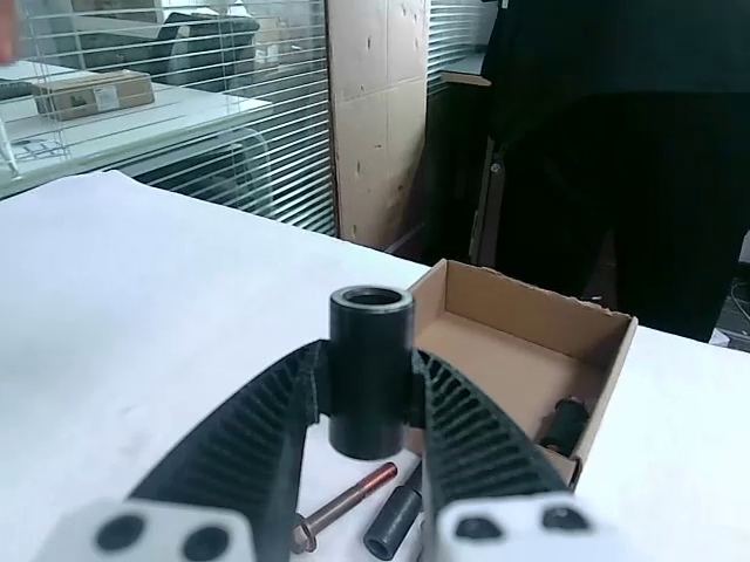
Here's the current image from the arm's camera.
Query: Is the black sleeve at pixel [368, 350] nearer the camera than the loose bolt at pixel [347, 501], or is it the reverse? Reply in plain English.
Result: Of the black sleeve at pixel [368, 350] and the loose bolt at pixel [347, 501], nearest the camera position is the black sleeve.
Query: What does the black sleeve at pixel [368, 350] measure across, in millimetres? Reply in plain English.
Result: To fit around the black sleeve at pixel [368, 350], the fingers should spread 19 millimetres.
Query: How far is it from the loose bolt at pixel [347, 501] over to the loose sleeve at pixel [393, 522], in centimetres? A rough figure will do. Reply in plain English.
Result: The distance separating the loose bolt at pixel [347, 501] and the loose sleeve at pixel [393, 522] is roughly 3 centimetres.
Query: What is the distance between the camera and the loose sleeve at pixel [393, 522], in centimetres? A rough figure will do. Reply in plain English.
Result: From the lens, the loose sleeve at pixel [393, 522] is about 27 centimetres away.
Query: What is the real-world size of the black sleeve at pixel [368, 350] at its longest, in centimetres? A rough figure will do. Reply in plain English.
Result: The maximum extent of the black sleeve at pixel [368, 350] is roughly 4 centimetres.
